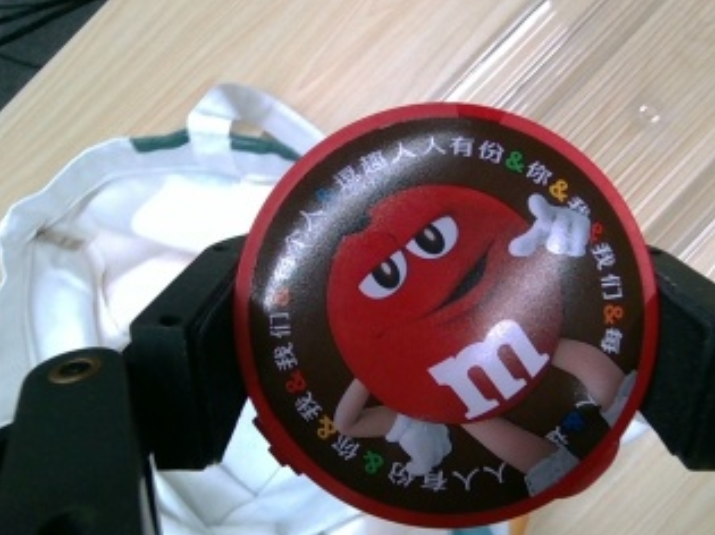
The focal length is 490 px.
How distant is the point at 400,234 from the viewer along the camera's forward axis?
2.67 inches

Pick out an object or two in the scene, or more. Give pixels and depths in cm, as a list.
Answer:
- round red tin (448, 311): 6.6 cm

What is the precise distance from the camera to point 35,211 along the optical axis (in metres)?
0.30

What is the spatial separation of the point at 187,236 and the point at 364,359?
26.4 cm

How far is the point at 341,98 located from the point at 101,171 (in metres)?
0.16

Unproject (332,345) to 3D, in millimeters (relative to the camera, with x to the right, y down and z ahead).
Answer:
(-3, 11, 69)

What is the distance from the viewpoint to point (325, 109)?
1.135ft

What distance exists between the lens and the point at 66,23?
1.12 metres

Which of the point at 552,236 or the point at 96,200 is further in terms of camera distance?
the point at 96,200

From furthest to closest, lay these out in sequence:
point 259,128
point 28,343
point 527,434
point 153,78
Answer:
point 153,78
point 259,128
point 28,343
point 527,434

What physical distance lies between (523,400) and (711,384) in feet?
0.09

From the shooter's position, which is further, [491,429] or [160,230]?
[160,230]

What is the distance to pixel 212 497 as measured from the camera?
1.036 ft

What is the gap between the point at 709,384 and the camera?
63mm

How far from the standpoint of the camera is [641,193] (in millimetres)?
294

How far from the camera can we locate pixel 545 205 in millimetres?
65

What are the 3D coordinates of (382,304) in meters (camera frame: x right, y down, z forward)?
(0.004, 0.005, 0.068)
